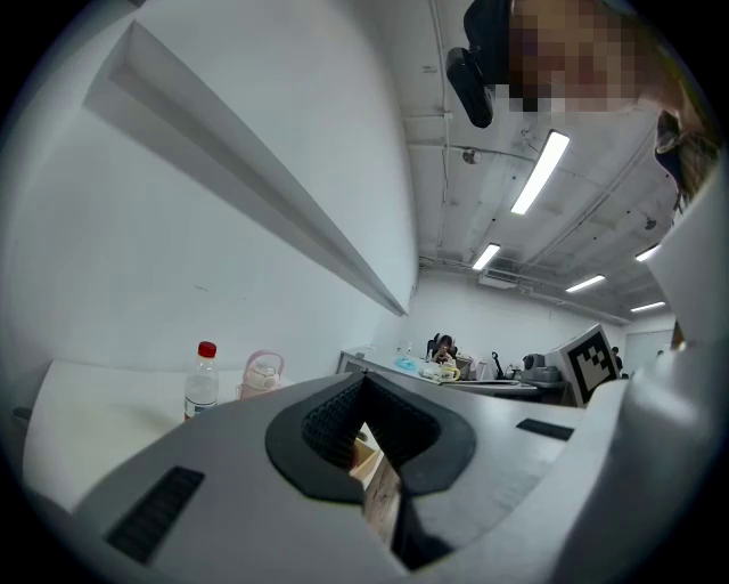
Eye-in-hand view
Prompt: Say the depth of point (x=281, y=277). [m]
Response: ~0.73 m

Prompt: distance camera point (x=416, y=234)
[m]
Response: ~3.13 m

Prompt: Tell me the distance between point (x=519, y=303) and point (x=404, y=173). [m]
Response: ~4.77 m

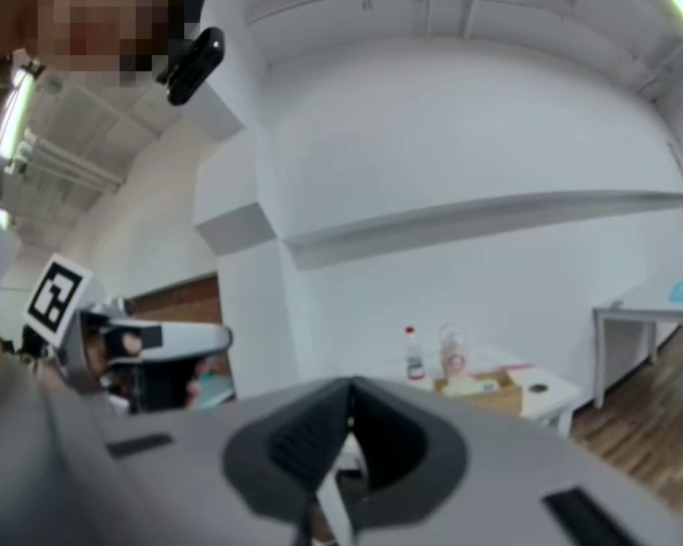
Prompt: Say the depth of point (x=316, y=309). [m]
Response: ~1.09 m

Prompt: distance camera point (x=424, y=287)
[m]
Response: ~0.99 m

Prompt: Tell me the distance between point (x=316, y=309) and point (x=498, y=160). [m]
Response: ~1.26 m

